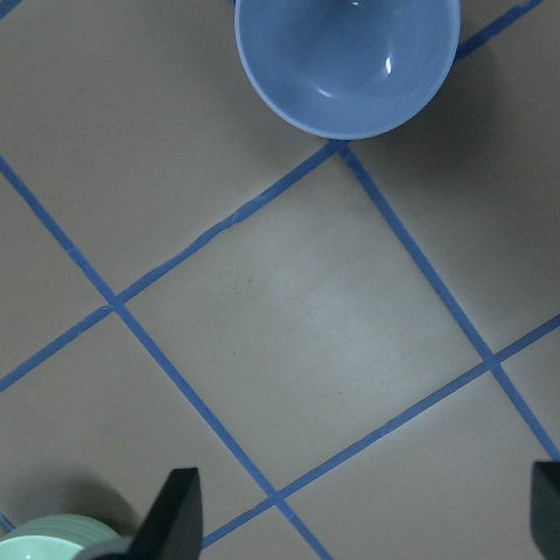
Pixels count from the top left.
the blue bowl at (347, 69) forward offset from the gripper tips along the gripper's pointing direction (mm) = 286
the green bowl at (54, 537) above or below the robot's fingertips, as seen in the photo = below
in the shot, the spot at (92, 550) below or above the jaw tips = below
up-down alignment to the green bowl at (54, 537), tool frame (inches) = 7 down
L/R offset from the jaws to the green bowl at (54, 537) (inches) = 9 to the left
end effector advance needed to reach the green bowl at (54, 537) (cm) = 26
